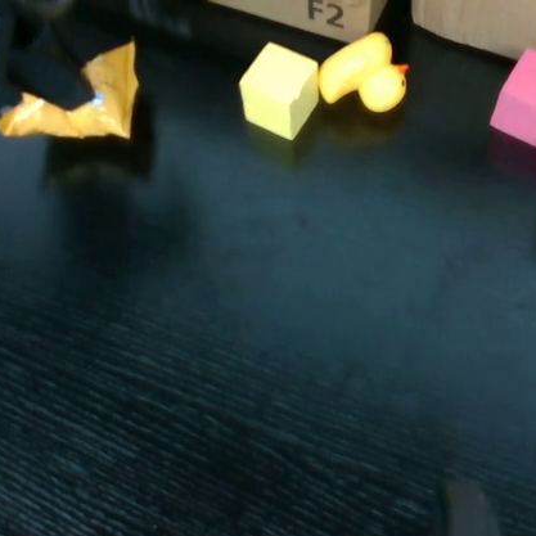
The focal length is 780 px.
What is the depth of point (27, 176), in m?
0.494
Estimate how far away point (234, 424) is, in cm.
43.1
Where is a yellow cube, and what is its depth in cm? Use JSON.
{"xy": [276, 89], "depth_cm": 48.6}
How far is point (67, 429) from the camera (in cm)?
43.1
